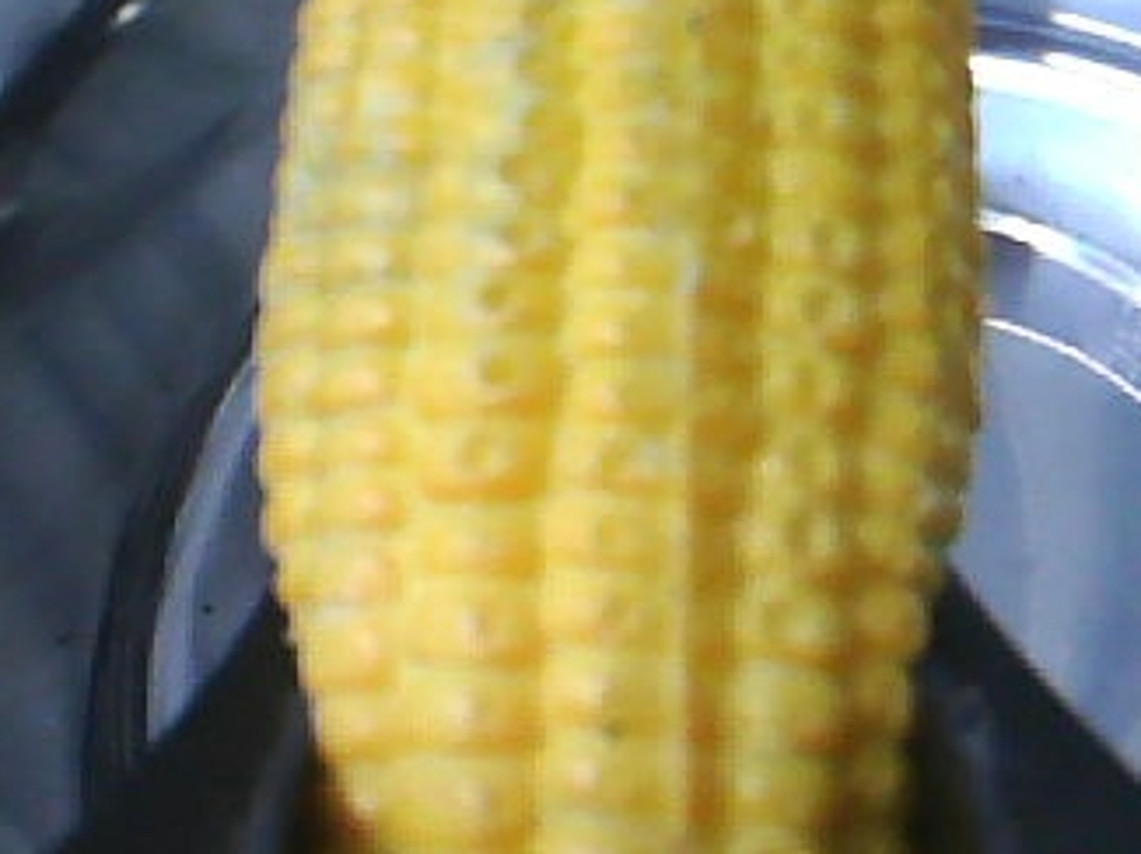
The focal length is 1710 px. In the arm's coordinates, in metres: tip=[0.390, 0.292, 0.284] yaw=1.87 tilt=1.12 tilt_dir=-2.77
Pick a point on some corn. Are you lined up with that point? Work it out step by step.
Corn: pixel (628, 271)
Spot straight below the gripper: (570, 666)
Error right in the image ≈ 0.011 m
Error up in the image ≈ -0.002 m
Image right, in the arm's axes = (cos(yaw), sin(yaw)) = (cos(1.87), sin(1.87)) = (-0.295, 0.956)
Image up, in the arm's axes = (-sin(yaw), cos(yaw)) = (-0.956, -0.295)
Move = error right × image right + error up × image up = 0.011 × (-0.295, 0.956) + (-0.002) × (-0.956, -0.295) = (-0.001, 0.011) m
Goal = tip + move = (0.390, 0.292) + (-0.001, 0.011) = (0.389, 0.303) m
Distance to move = √((-0.001)² + 0.011²) = 0.011 m
Lined up (within 0.02 m)? 0.011 < 0.02, so yes
